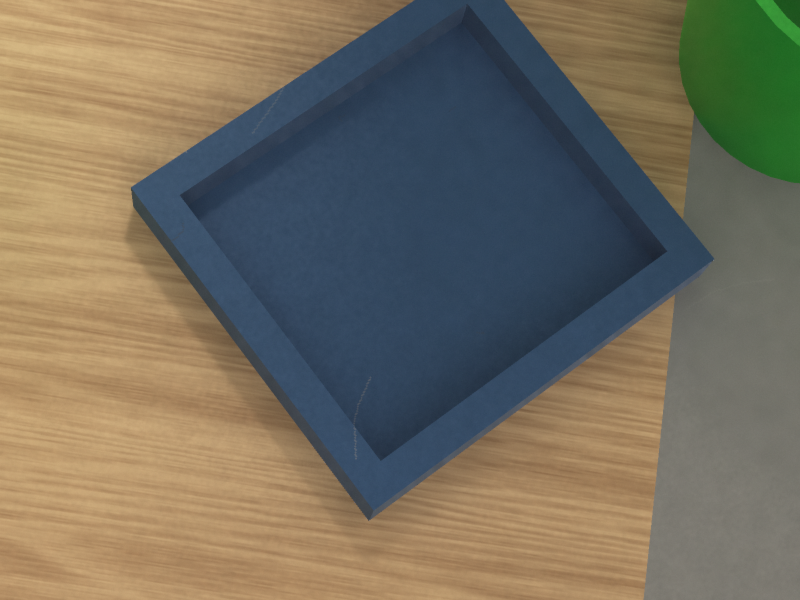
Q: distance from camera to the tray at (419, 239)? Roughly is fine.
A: approx. 17 inches
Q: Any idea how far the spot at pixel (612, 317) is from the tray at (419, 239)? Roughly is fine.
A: approx. 2 inches
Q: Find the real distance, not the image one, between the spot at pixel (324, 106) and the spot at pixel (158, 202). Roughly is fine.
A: approx. 2 inches
